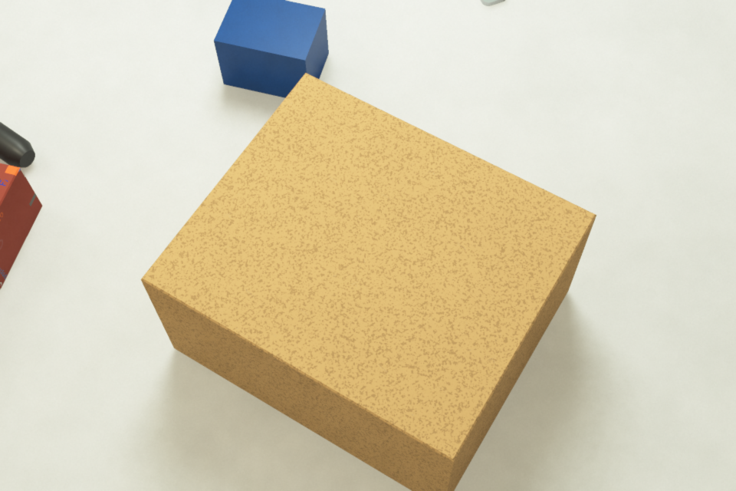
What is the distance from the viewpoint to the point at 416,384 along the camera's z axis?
17.86 inches

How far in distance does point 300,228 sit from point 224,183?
48mm

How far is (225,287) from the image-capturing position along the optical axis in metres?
0.479

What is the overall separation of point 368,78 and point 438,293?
0.219 meters

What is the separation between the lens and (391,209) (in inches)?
19.60

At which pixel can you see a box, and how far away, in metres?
(369,282), 0.479 metres

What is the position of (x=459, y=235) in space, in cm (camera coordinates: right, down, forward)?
(4.5, -0.5, 49.0)

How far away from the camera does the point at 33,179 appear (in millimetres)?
615

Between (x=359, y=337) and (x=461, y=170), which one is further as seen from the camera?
(x=461, y=170)

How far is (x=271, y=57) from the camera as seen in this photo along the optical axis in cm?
60.7

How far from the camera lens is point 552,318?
0.563m

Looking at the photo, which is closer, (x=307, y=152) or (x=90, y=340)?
(x=307, y=152)

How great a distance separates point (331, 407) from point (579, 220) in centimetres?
15.3

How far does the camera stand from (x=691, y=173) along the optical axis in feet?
1.999

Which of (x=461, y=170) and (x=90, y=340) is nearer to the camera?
(x=461, y=170)

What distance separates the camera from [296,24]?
2.015ft

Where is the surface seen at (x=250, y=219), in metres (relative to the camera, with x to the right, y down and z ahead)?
(-0.059, -0.013, 0.496)

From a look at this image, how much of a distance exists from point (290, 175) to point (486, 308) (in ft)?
0.401
